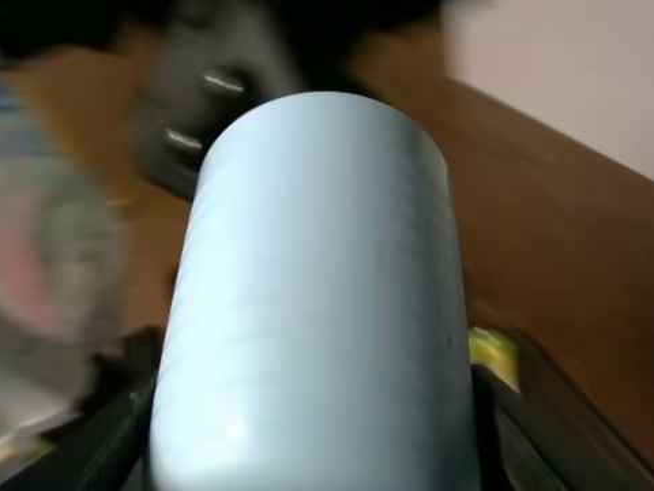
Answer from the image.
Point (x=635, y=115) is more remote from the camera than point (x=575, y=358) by 6 in.
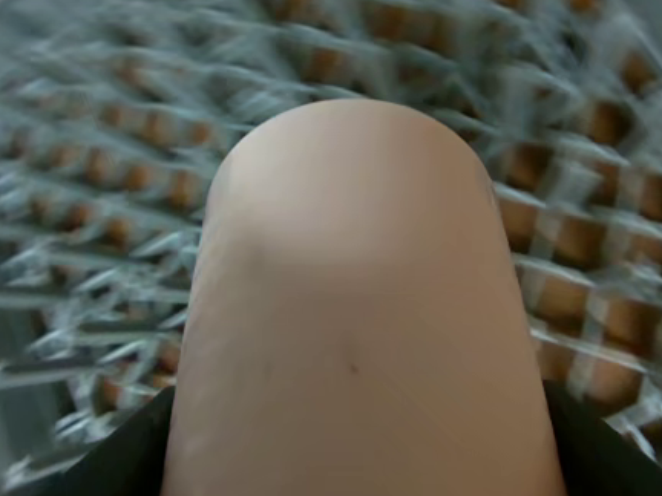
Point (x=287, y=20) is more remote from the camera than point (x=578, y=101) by 3 in.
